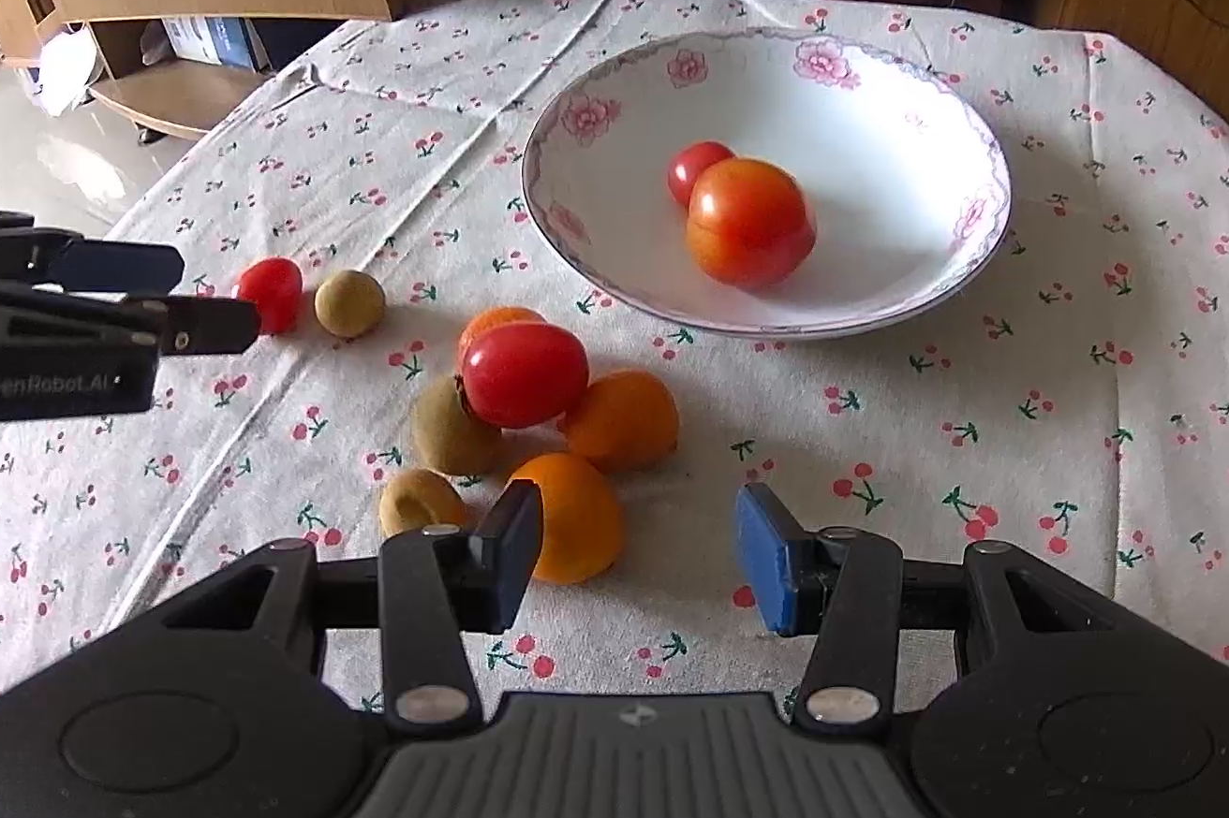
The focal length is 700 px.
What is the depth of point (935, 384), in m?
0.216
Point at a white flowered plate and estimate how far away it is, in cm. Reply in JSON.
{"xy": [913, 268], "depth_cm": 23.2}
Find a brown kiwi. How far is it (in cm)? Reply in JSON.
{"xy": [348, 302], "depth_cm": 23.7}
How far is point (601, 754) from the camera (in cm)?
5.1
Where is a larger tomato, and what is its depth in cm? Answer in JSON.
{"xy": [749, 221], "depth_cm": 21.6}
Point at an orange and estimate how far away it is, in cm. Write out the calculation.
Pixel: (571, 516)
Edge pixels: (554, 452), (589, 580)
Apparent size = √((589 - 554)² + (580 - 452)²) = 133 px
True size ≈ 3.5 cm
Depth = focal length · true size / apparent size = 700 · 3.5 / 133 = 18.4 cm
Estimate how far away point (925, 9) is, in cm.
33.0
